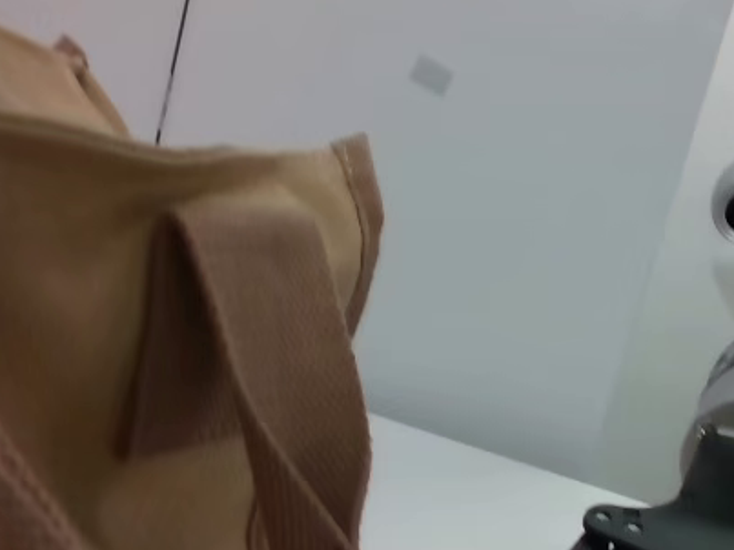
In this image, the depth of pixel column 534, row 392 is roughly 964 mm.
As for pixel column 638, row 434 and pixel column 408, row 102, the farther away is pixel column 638, row 434.
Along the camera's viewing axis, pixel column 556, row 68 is 922 mm out.
